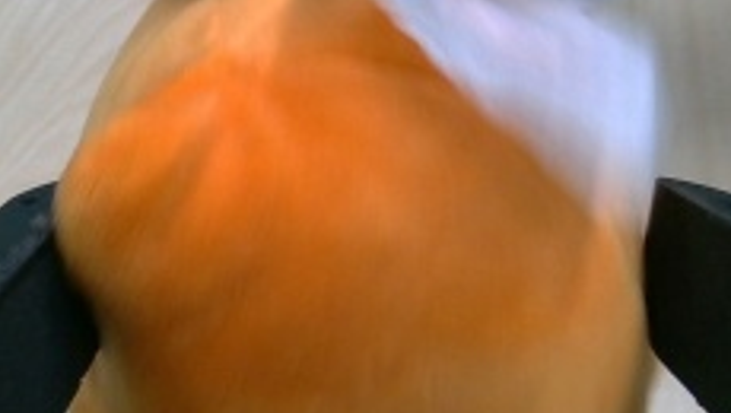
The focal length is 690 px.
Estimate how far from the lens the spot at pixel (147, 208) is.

0.072 m

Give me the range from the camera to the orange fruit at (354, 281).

0.073 m

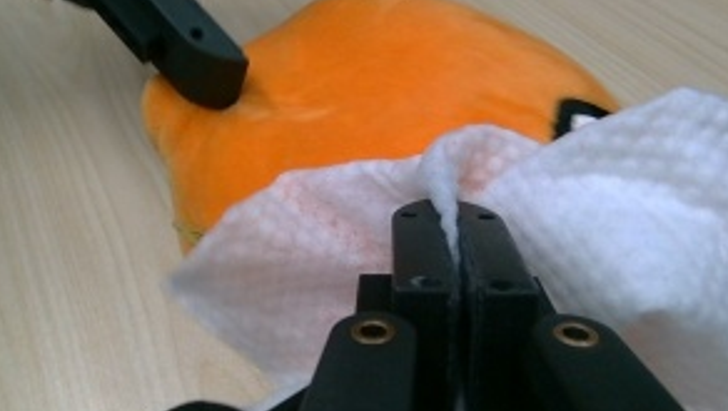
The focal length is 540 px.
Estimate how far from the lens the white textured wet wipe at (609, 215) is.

0.097 m

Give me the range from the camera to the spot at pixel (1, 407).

0.174 m

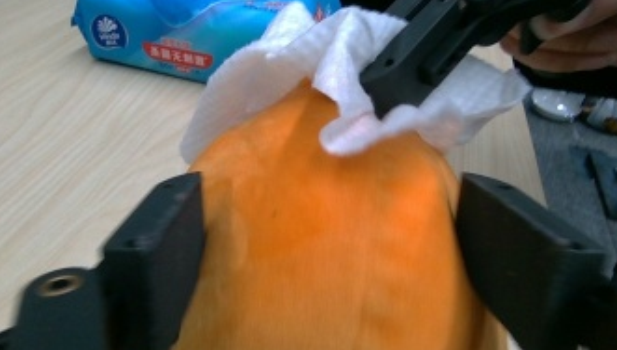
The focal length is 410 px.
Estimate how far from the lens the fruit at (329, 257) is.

0.096 m

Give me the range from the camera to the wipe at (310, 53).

0.118 m

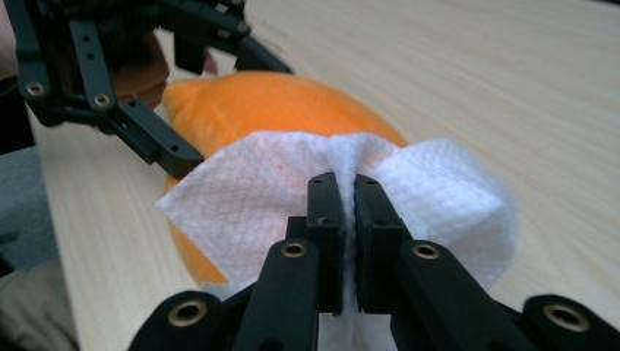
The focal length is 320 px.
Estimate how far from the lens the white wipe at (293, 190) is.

0.107 m

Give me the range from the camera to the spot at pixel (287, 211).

0.107 m

